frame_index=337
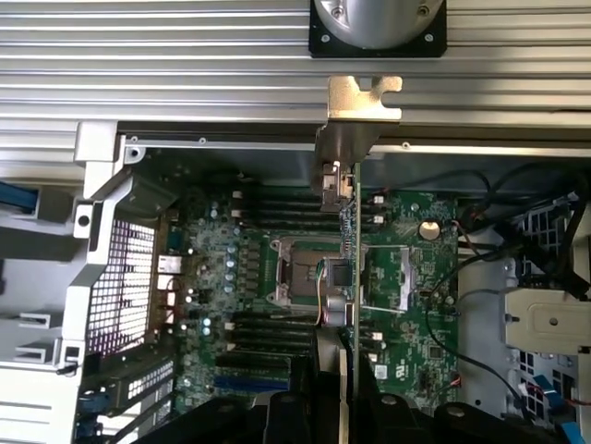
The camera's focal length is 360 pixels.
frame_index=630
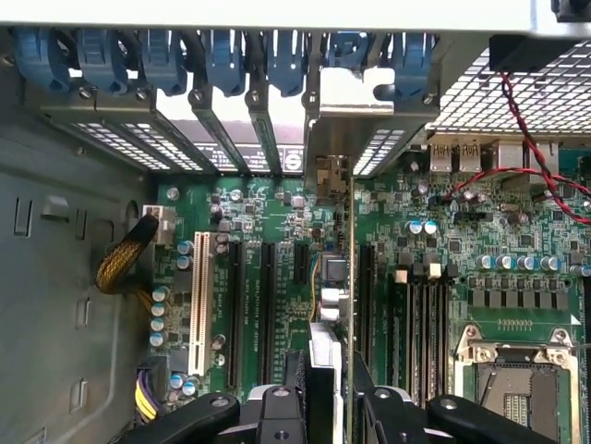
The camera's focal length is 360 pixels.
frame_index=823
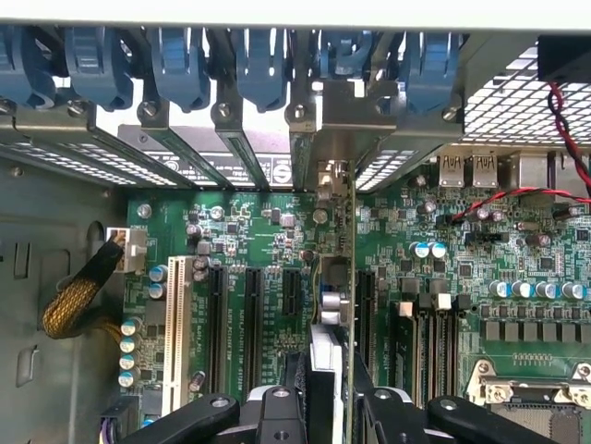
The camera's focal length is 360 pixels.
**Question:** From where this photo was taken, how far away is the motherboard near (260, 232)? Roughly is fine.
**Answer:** Around 21 centimeters

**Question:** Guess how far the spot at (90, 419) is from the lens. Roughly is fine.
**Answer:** Around 19 centimeters

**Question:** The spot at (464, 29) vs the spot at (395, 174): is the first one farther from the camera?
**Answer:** No

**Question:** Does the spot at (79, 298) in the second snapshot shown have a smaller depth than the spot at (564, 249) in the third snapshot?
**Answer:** Yes

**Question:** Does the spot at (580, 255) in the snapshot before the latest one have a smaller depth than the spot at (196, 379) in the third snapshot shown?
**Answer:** No

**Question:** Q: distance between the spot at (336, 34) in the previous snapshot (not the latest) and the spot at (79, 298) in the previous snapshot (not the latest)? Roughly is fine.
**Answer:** Around 16 centimeters

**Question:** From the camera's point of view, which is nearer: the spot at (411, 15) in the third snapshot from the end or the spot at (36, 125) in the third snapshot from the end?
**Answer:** The spot at (411, 15) in the third snapshot from the end

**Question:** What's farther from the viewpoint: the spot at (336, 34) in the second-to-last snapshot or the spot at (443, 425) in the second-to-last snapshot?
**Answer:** The spot at (336, 34) in the second-to-last snapshot

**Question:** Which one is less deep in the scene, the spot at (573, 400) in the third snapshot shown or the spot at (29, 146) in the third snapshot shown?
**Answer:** The spot at (29, 146) in the third snapshot shown

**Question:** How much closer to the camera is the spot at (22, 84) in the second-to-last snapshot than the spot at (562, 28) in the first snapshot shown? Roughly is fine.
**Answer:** 28 centimeters

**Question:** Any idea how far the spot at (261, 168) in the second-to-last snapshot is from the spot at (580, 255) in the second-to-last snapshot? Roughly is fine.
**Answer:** Around 21 centimeters

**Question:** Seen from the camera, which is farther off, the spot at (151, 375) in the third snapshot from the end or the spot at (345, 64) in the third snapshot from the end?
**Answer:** The spot at (345, 64) in the third snapshot from the end

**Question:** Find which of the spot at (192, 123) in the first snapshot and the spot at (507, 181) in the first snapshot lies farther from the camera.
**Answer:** The spot at (507, 181) in the first snapshot

